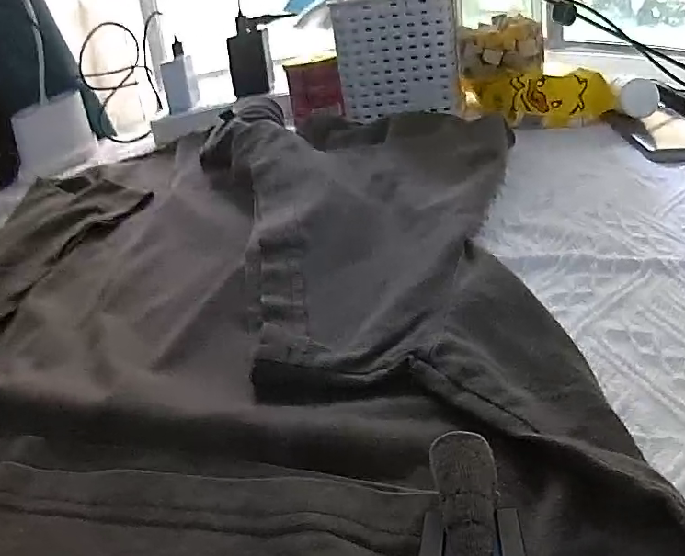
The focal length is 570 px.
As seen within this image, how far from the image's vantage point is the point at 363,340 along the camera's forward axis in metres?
0.214

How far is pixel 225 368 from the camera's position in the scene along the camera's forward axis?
22.8 cm

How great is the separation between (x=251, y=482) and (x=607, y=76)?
15.17 inches

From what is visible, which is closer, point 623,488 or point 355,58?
point 623,488

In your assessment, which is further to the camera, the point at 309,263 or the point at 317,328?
the point at 309,263

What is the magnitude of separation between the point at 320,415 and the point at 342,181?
163mm

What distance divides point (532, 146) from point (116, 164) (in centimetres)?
37.0

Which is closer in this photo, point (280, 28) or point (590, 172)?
point (590, 172)

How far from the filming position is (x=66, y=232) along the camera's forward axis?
400 mm

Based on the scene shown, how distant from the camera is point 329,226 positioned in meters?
0.284

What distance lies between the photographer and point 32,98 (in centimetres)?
60.9

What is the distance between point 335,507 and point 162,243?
0.768ft

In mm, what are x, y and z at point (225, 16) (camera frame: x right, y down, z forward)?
(-497, -1032, 2044)

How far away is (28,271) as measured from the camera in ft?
1.191

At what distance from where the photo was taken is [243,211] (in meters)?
0.359

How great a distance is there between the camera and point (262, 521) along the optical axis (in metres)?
0.157

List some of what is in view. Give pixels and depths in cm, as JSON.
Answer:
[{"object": "white basket", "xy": [393, 52], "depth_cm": 42.8}, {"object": "dark brown T-shirt", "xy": [125, 365], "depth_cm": 23.6}, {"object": "jar", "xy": [499, 20], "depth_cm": 40.5}]

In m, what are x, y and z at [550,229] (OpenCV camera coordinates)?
(0.103, -0.027, 0.273)
